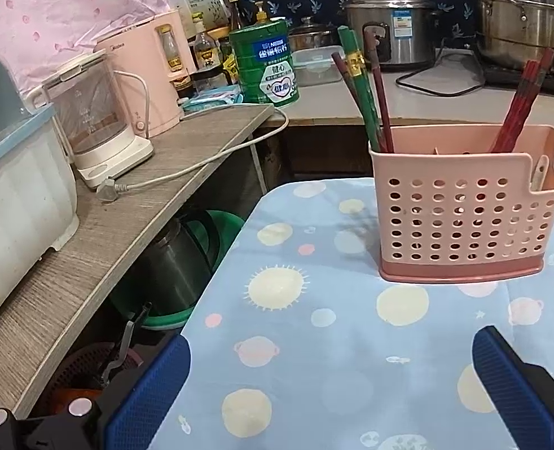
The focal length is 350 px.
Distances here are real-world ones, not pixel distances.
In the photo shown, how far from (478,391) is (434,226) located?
0.497ft

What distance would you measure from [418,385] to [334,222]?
0.242 m

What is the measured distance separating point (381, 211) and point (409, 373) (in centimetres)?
14.5

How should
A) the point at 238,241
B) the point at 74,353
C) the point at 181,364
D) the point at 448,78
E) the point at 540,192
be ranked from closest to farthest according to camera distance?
1. the point at 181,364
2. the point at 540,192
3. the point at 238,241
4. the point at 74,353
5. the point at 448,78

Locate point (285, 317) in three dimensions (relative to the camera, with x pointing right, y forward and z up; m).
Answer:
(0.007, 0.340, -0.093)

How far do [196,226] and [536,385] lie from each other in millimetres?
700

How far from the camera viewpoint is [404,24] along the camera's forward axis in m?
0.708

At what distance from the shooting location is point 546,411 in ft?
0.173

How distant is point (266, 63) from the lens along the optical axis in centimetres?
66.2

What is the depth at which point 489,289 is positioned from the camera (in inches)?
11.54

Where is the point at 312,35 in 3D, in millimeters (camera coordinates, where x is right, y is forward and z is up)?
(93, 953, 585)

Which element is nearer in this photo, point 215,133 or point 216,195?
point 215,133

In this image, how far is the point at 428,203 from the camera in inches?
10.83

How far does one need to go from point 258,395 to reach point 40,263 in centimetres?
36.2

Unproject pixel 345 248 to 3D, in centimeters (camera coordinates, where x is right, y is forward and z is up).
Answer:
(7.9, 39.7, -2.8)

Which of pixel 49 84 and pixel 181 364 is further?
pixel 49 84

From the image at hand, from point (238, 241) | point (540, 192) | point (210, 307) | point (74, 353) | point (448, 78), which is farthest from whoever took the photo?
point (448, 78)

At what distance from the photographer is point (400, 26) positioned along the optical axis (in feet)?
2.335

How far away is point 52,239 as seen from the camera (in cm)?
40.7

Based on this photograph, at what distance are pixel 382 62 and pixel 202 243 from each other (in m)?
0.620

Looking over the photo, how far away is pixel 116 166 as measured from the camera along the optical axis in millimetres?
544

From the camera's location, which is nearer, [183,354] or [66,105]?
[183,354]

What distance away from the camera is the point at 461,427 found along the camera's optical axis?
8.01 inches
